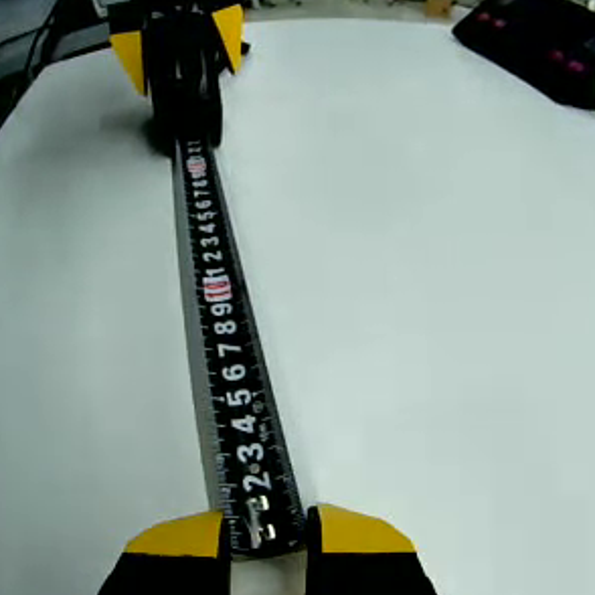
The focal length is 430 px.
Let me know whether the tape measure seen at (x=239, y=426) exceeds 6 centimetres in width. no
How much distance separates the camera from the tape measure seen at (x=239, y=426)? 137 millimetres, roughly.
